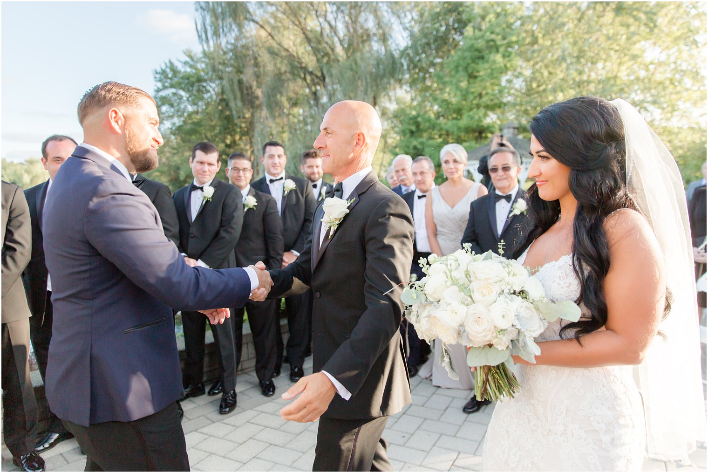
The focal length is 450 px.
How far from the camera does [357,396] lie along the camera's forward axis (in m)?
2.23

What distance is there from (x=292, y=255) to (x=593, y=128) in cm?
449

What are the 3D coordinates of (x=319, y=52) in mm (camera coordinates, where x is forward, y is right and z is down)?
(20703, -1596, -8440)

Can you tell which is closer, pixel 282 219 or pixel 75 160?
pixel 75 160

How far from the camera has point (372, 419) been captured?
228cm

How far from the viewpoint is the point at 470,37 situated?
2044 cm

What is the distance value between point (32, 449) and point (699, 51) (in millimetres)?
22548

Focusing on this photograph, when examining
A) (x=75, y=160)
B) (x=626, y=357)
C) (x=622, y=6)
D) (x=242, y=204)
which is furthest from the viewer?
(x=622, y=6)

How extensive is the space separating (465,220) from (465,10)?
69.0ft

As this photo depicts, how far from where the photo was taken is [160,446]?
6.92ft

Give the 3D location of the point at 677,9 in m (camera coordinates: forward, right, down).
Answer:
(17.72, 12.75, -8.95)

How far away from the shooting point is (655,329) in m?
1.77

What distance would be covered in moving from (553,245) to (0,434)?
13.6ft

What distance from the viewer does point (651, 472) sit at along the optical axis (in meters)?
3.44

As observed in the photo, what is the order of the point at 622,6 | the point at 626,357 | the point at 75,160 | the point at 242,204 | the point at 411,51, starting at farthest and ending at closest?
the point at 411,51 → the point at 622,6 → the point at 242,204 → the point at 75,160 → the point at 626,357

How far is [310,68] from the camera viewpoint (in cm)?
2116

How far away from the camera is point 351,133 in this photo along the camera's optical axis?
2.47 meters

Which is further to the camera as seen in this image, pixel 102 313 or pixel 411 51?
pixel 411 51

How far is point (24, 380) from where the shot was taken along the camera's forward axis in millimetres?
3531

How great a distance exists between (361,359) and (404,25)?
67.3 feet

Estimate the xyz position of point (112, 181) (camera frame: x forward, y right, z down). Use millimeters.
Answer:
(2027, -1090, -248)

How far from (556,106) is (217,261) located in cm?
382

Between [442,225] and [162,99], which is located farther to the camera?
[162,99]
